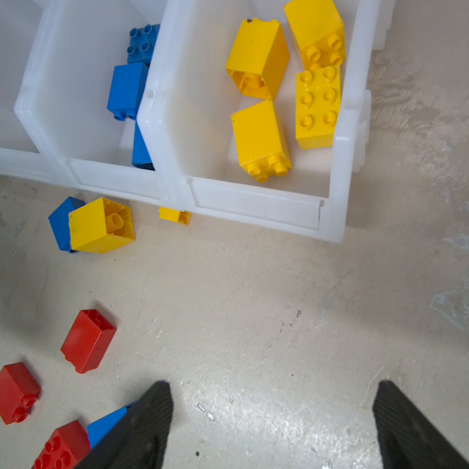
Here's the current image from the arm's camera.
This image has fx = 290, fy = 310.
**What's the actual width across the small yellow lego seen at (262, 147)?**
Approx. 35 mm

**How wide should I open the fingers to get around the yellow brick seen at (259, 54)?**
Approx. 43 mm

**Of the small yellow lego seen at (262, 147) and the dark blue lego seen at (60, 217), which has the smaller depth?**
The small yellow lego

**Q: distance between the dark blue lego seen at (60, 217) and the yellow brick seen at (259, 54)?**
Approx. 230 mm

